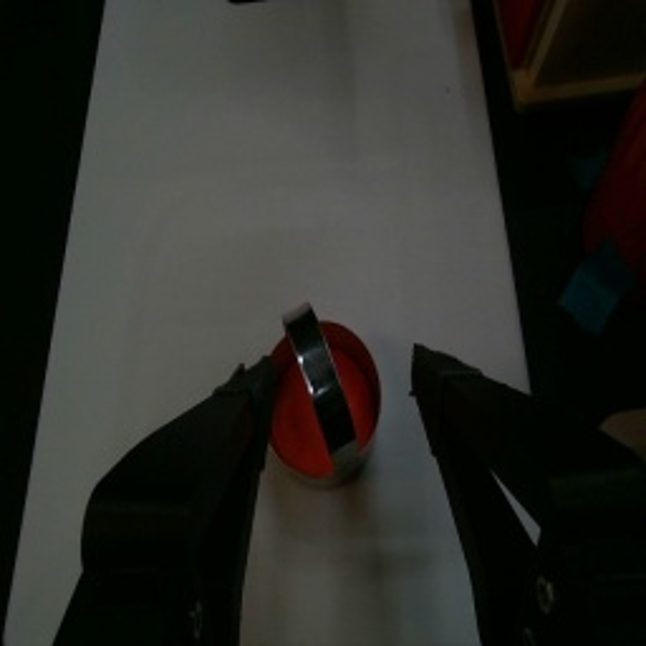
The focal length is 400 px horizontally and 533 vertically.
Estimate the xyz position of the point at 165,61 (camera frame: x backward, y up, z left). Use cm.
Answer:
(-28.0, 14.0, 11.3)

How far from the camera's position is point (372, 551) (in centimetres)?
19.4

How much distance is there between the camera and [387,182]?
242 millimetres

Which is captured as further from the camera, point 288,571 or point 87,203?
point 87,203

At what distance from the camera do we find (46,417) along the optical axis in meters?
0.22

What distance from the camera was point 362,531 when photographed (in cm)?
19.6

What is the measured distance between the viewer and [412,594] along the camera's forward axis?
0.615 feet

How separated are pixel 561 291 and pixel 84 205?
0.29 meters

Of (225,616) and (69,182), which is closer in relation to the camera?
(225,616)

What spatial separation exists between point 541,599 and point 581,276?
0.18 m

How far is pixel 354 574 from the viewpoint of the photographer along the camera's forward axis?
0.19 m

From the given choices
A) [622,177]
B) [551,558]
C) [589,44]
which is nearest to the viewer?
[551,558]

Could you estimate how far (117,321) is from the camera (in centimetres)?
23.4

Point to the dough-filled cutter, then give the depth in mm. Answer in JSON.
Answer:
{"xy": [321, 397], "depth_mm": 141}

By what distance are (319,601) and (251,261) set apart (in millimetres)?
143

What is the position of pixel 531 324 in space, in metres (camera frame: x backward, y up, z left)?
(-0.214, 0.000, -0.113)

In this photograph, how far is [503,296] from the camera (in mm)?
219

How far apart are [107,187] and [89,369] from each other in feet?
0.30
